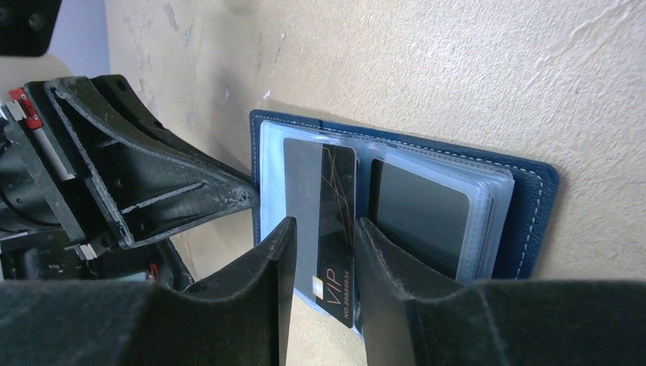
The gap from the gripper tips to the dark credit card near (x=319, y=163) is around 2.7 cm.
